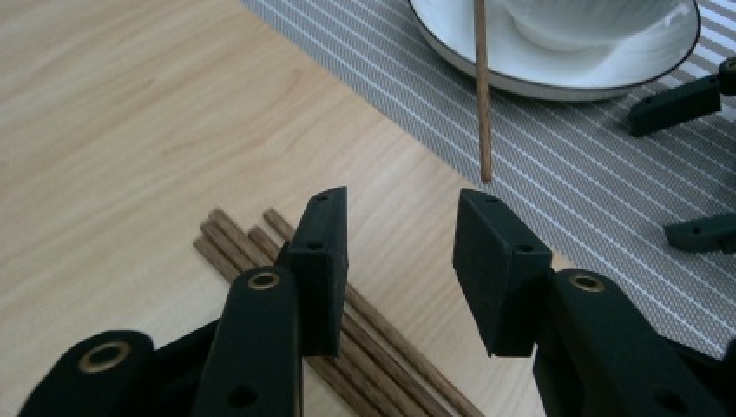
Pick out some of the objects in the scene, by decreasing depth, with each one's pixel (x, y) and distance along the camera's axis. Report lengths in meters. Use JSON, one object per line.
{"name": "white plate", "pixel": [519, 66], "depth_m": 0.238}
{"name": "gray striped placemat", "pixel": [603, 197], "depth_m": 0.203}
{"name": "brown wooden chopstick", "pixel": [217, 216], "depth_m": 0.189}
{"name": "brown wooden chopstick", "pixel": [210, 230], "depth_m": 0.186}
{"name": "brown wooden chopstick", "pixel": [259, 237], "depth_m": 0.184}
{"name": "brown wooden chopstick", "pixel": [203, 245], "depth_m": 0.184}
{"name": "brown wooden chopstick", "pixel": [349, 350], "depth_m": 0.161}
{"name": "brown wooden chopstick", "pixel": [382, 358], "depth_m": 0.160}
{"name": "brown wooden chopstick", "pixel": [328, 370], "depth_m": 0.158}
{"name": "brown wooden chopstick", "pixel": [356, 370], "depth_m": 0.158}

